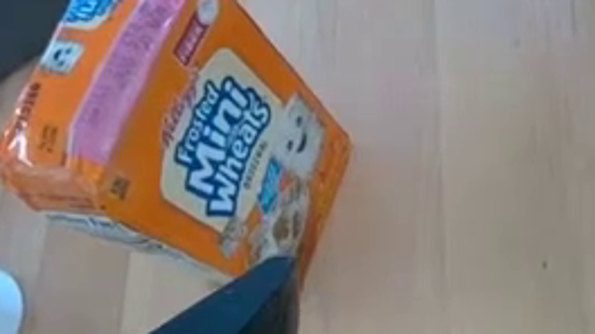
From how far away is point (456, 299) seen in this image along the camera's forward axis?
0.864 feet

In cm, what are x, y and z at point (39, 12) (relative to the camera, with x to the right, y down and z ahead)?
(-12.9, -7.8, 38.5)

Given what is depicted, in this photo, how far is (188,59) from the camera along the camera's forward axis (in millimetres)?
213

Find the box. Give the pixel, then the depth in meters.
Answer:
(172, 122), 0.212 meters

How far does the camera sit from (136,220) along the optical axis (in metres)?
0.207

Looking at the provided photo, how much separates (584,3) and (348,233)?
0.135m

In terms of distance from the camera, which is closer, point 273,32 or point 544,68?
point 544,68

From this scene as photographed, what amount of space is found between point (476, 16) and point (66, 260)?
8.38 inches

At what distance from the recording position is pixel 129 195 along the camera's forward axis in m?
0.203

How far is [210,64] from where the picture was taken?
22.2 centimetres

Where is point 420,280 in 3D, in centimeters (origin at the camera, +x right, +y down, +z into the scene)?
(4.7, 4.3, 27.1)

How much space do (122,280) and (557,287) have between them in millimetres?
184

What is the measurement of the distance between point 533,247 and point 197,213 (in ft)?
0.396

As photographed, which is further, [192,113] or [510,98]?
[510,98]

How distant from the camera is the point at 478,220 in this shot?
0.890 feet

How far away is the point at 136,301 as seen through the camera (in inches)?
12.60

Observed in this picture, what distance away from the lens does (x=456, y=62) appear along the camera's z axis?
0.302 m

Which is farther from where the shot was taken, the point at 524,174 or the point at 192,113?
the point at 524,174
